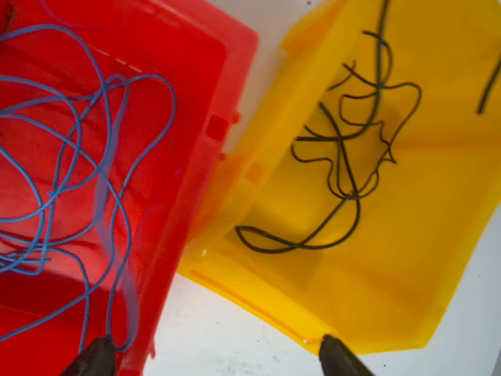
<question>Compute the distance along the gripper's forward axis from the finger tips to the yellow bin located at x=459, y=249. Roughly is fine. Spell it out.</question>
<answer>Forty-nine millimetres.</answer>
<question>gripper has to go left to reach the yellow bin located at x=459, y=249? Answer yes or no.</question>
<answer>No.</answer>
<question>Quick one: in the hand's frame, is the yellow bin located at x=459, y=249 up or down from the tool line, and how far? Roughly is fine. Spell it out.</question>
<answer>Up by four millimetres.</answer>
